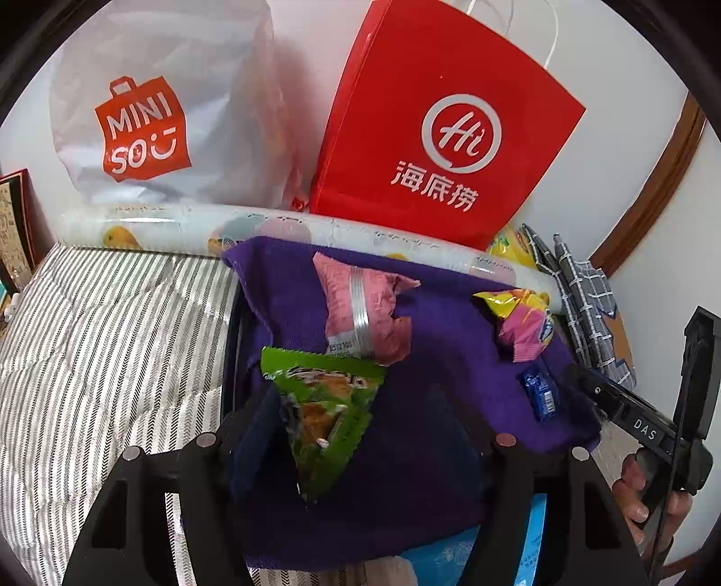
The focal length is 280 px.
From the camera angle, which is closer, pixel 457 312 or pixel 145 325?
pixel 145 325

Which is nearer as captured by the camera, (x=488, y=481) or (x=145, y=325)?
(x=488, y=481)

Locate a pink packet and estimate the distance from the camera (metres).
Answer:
[365,311], 0.161 metres

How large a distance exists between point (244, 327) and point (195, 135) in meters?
0.149

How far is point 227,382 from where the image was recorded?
0.129 metres

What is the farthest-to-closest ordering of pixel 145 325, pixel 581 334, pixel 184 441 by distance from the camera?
1. pixel 581 334
2. pixel 145 325
3. pixel 184 441

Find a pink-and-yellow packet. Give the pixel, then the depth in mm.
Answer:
(523, 322), 216 mm

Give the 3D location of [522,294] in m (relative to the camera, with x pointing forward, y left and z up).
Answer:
(0.233, -0.161, 0.018)

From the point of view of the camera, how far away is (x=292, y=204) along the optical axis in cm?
28.9

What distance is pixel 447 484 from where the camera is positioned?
0.151 m

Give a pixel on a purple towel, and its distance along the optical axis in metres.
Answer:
(451,361), 0.222 metres

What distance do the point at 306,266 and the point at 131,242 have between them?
156 mm

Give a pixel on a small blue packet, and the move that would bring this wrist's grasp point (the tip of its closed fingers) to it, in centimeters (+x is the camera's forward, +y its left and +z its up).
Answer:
[539, 395], offset (8.2, -17.5, -4.3)

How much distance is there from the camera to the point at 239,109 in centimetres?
14.9

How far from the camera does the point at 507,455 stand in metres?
0.065

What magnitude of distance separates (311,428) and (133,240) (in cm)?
20.5

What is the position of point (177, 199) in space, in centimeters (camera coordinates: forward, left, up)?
(18.2, 14.9, 9.5)

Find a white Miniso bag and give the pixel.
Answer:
[149,122]

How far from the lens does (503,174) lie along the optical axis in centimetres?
23.6

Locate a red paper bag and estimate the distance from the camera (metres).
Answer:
[442, 135], 0.209 metres

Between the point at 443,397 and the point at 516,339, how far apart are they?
14.8cm

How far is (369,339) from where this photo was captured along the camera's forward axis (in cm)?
15.8

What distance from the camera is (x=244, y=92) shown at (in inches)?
5.51
